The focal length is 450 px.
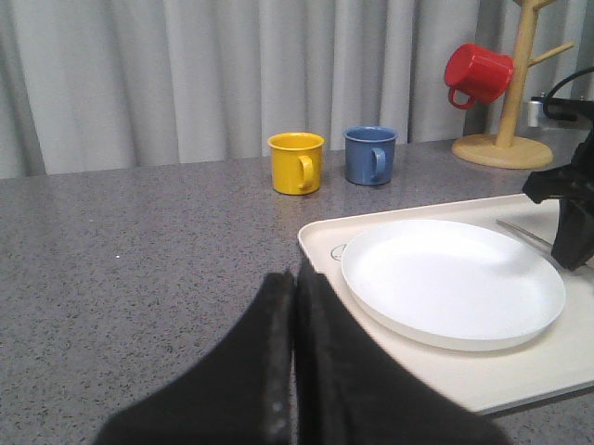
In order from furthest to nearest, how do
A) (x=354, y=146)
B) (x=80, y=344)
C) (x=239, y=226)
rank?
(x=354, y=146) → (x=239, y=226) → (x=80, y=344)

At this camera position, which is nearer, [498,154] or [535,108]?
[535,108]

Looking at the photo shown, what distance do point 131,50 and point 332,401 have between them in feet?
2.333

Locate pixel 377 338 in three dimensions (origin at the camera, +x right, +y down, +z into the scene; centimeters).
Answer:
(6.1, 10.5, 34.9)

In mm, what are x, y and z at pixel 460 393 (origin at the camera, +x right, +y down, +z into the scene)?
(107, 126, 302)

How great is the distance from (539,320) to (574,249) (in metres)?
0.093

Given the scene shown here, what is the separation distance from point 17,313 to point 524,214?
0.536m

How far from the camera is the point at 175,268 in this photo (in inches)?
17.71

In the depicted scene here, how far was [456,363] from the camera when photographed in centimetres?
32.6

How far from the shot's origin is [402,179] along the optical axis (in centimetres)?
66.6

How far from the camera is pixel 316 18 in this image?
73.2 cm

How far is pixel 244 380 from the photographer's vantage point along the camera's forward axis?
0.227 feet

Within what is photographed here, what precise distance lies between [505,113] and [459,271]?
1.342ft

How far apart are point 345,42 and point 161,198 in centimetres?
38.1

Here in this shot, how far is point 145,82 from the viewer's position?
27.67 inches

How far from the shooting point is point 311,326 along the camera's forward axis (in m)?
0.091

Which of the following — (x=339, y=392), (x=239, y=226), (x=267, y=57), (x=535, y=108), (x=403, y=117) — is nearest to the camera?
(x=339, y=392)

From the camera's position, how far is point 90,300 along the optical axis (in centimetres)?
40.5

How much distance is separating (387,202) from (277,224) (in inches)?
6.04

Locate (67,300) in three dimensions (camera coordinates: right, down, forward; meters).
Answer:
(-0.204, 0.088, 0.406)

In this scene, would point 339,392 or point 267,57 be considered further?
point 267,57

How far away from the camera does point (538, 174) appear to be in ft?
1.219

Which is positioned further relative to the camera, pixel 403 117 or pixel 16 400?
pixel 403 117
